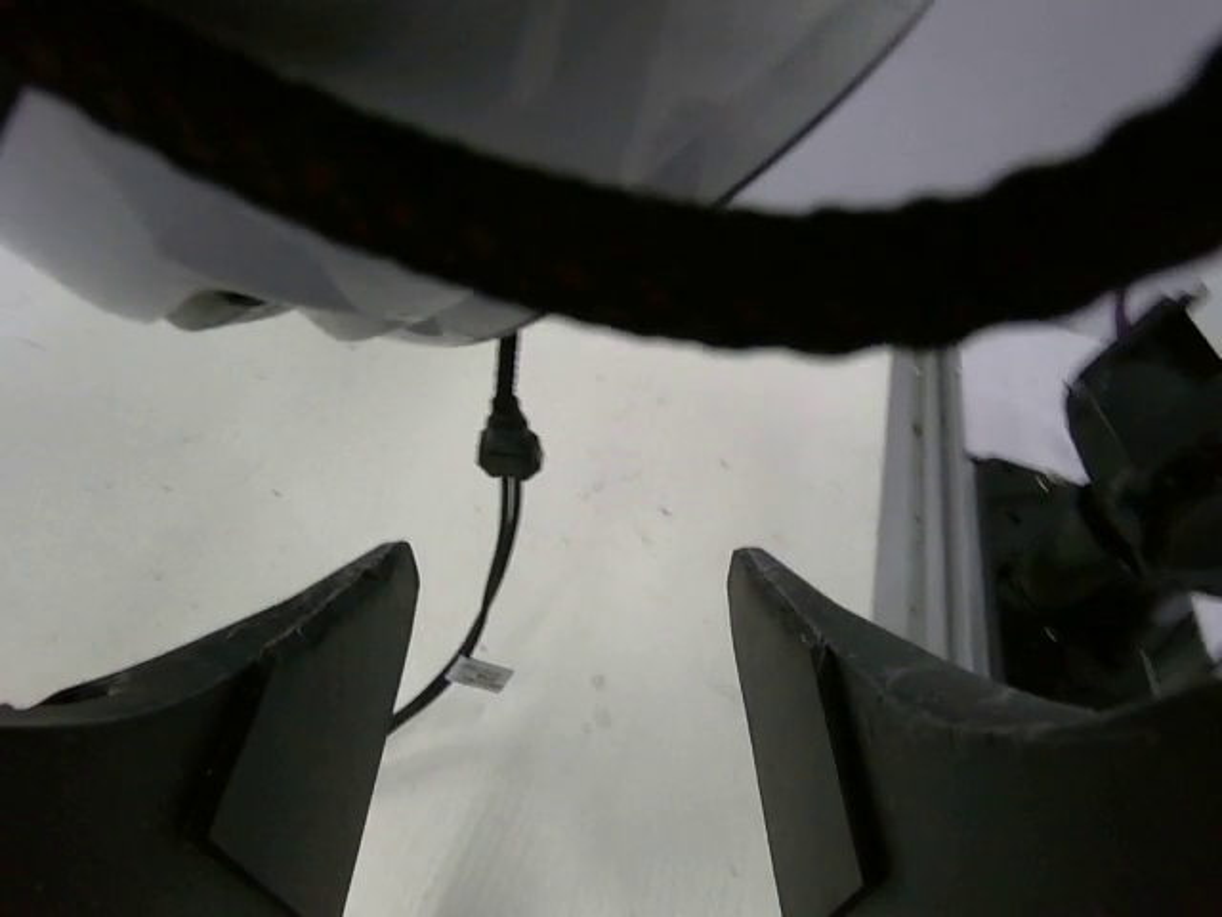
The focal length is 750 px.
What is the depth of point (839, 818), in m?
0.078
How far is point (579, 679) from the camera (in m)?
0.293
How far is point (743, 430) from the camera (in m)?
0.414
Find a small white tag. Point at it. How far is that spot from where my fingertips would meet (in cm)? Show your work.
Where the fingertips would meet: pixel (569, 550), depth ≈ 14.9 cm
Small white tag: pixel (482, 673), depth ≈ 28.9 cm
Forward = object depth − fingertip depth = 28.9 − 14.9 = 14.0 cm
Right of the fingertips ≈ -3.9 cm
Down from the fingertips ≈ 6.3 cm
Total distance = √(forward² + right² + down²) = √(14.0² + (-3.9)² + 6.3²) = 15.8 cm
